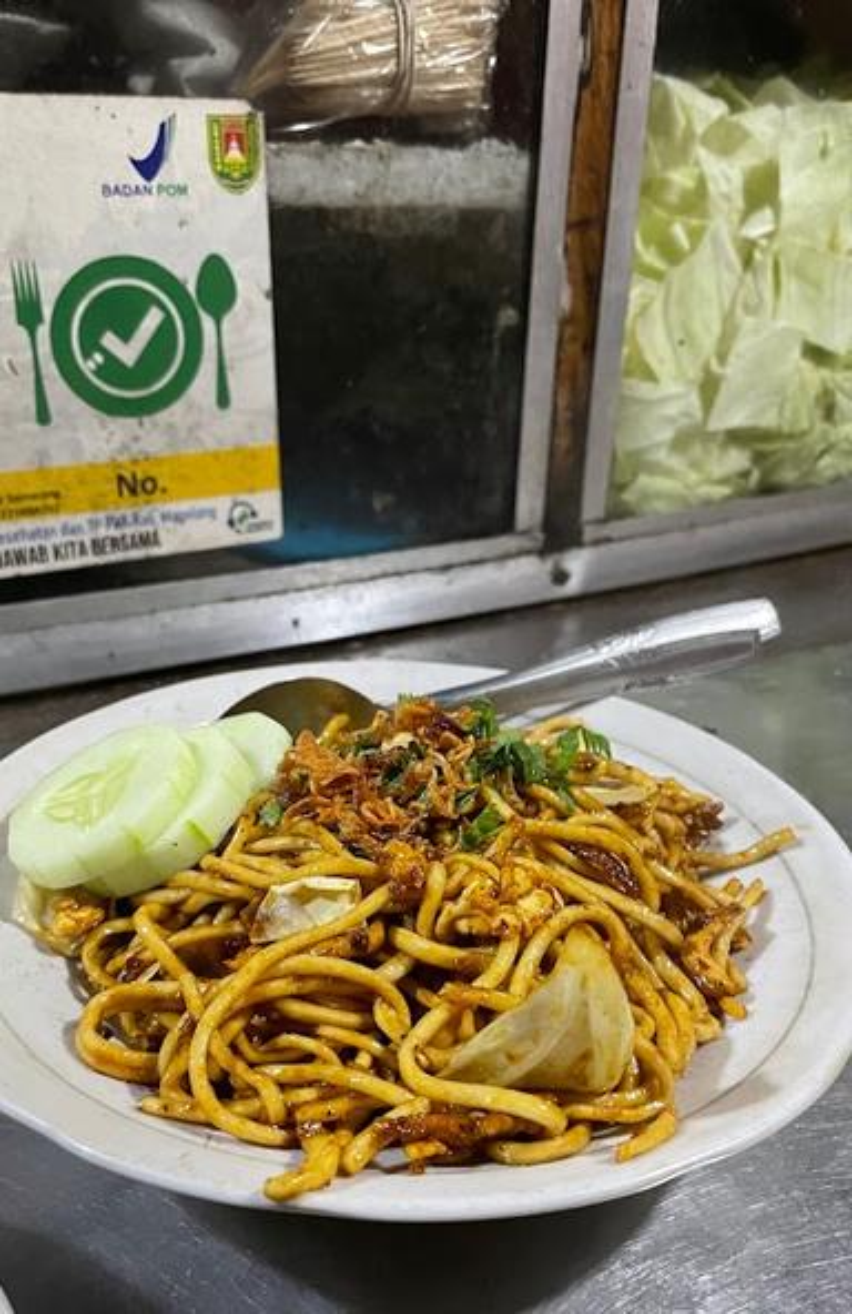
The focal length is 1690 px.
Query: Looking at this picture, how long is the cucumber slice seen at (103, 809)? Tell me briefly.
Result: 52 mm or so.
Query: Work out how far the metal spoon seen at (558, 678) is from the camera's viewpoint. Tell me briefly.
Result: The depth is 496 mm.
